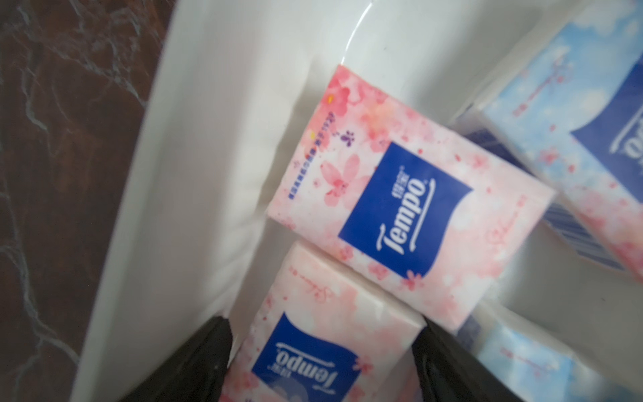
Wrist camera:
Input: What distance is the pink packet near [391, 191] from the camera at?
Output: 7.0 cm.
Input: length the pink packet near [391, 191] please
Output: Estimated 7.2 cm.
